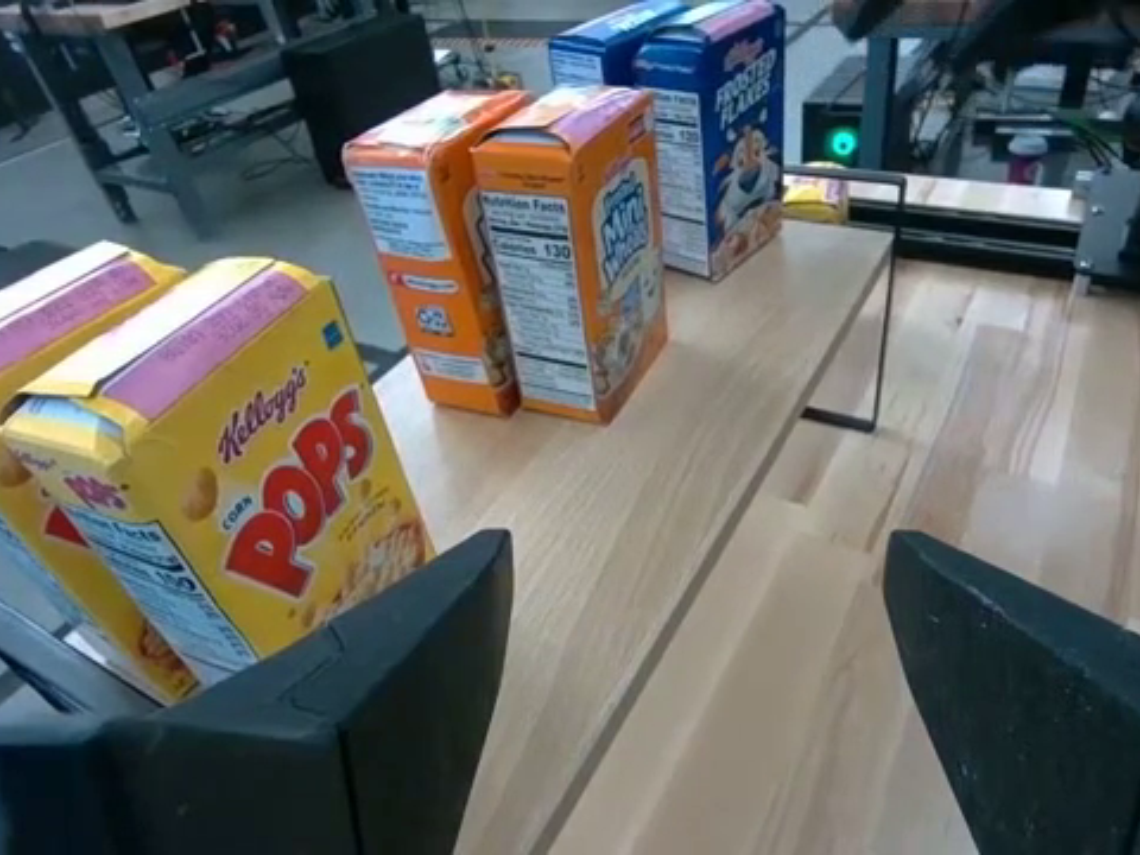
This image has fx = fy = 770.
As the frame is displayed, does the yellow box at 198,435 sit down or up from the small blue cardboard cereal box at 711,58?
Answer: down
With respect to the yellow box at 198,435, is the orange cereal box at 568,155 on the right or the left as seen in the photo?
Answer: right
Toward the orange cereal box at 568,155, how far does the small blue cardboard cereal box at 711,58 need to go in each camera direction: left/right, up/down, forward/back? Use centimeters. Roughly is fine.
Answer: left: 6 cm / down: 7 cm / back: 8 cm
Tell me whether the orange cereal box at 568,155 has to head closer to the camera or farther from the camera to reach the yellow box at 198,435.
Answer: closer
